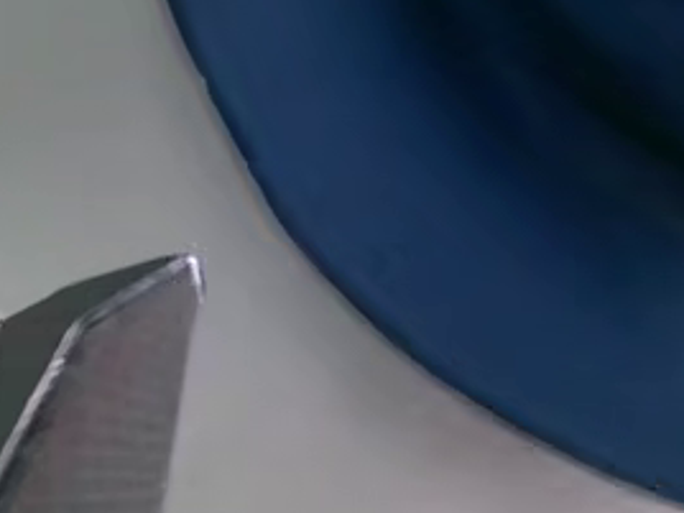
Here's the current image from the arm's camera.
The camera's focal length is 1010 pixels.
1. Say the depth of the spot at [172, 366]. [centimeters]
9.5 centimeters
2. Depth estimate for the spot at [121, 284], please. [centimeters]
8.7 centimeters
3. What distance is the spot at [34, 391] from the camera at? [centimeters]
6.9 centimeters
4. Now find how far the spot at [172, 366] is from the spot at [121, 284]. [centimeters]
1.2 centimeters
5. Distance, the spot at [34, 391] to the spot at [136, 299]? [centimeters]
1.7 centimeters
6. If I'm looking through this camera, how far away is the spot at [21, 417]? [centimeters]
6.7 centimeters
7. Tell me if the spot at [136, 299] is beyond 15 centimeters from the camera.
no
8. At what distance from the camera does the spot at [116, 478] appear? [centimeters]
8.0 centimeters
